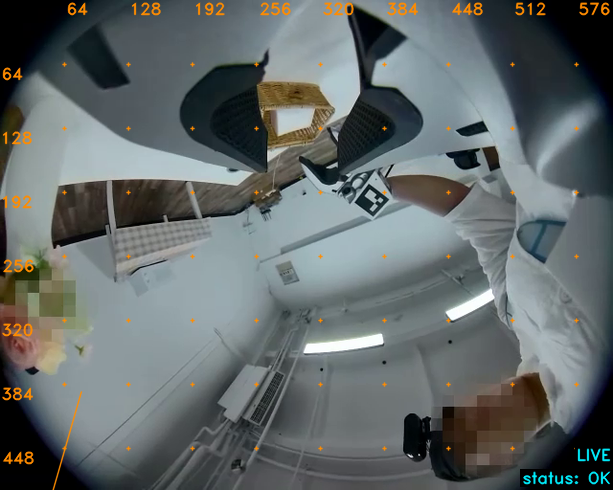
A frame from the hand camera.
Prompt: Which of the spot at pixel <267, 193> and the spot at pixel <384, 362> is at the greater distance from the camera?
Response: The spot at pixel <267, 193> is further away.

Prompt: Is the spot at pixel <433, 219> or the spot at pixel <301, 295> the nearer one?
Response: Closer: the spot at pixel <433, 219>

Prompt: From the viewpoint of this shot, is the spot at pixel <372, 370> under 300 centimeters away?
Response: Yes

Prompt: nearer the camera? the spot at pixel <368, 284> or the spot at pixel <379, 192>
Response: The spot at pixel <379, 192> is in front.

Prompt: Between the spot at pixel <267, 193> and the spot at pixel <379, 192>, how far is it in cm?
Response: Estimated: 287 centimeters.

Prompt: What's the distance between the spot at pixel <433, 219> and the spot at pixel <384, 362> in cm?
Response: It comes to 277 centimeters.

